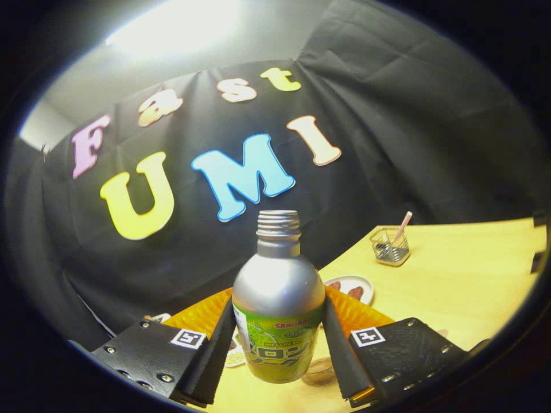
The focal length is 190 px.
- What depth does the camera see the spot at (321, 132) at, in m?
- 0.844 m
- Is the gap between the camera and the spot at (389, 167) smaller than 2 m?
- yes
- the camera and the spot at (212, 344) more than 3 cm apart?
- yes
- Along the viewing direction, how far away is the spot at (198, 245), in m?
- 0.591 m
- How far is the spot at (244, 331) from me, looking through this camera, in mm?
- 99 mm
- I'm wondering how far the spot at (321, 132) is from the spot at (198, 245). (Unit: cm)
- 79.2 cm
